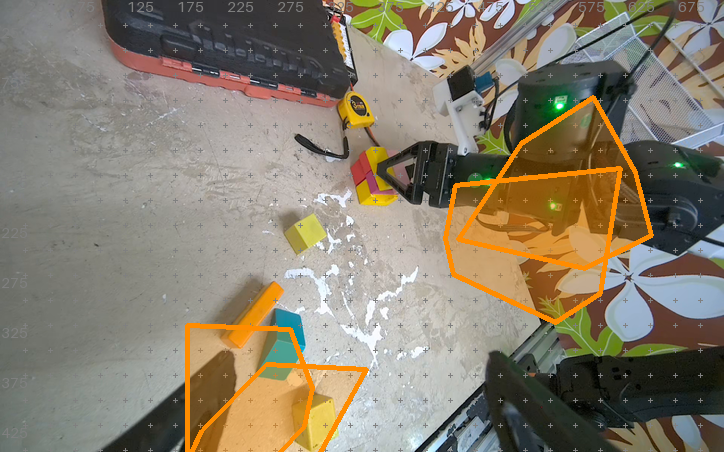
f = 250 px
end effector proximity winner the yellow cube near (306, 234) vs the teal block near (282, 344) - The teal block.
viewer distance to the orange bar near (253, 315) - 0.222 meters.
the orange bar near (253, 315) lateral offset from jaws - Left 0.092 meters.
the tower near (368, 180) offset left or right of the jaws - Right 0.015 meters.
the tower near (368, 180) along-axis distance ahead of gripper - 0.295 meters.
